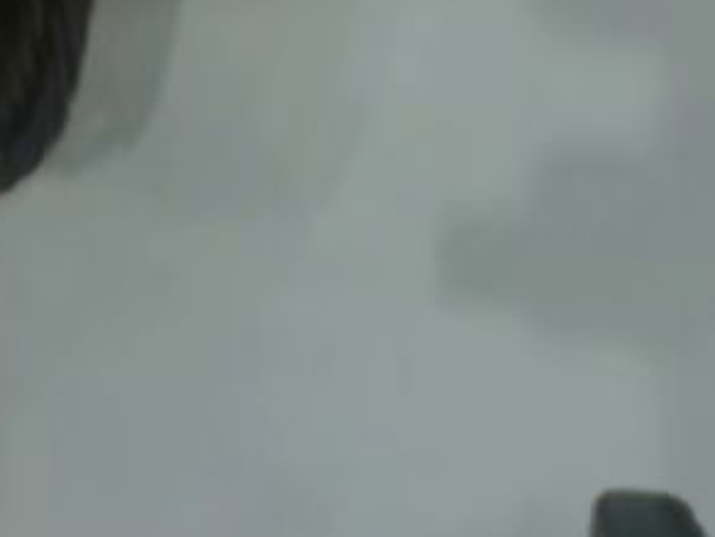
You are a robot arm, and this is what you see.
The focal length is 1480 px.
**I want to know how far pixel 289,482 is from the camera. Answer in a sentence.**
Measured from the camera, pixel 289,482 is 48 centimeters away.

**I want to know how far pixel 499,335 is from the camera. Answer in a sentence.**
From the lens, pixel 499,335 is about 47 centimeters away.

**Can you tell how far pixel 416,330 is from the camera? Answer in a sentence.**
Seen from the camera, pixel 416,330 lies at a depth of 47 centimeters.

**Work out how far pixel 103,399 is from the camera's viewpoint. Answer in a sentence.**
The camera sees pixel 103,399 at a depth of 48 centimeters.

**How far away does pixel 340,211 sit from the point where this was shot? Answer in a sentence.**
Looking through the camera, pixel 340,211 is about 47 centimeters away.

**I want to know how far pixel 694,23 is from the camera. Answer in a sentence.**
Measured from the camera, pixel 694,23 is 45 centimeters away.

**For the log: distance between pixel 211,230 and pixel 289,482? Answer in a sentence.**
distance from pixel 211,230 to pixel 289,482 is roughly 9 centimeters

